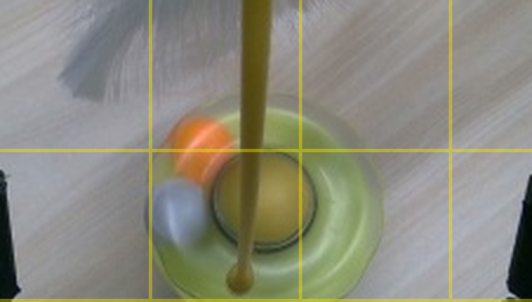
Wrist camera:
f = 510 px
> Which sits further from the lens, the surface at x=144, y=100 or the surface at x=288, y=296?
The surface at x=144, y=100
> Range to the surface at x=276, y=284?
7.0 inches
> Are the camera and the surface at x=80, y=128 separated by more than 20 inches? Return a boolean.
False
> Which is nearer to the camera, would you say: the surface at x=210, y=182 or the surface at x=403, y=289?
The surface at x=210, y=182
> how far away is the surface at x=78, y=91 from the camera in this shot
9.3 inches
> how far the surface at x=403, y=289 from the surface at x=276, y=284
3.3 inches
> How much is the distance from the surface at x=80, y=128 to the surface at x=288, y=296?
4.9 inches
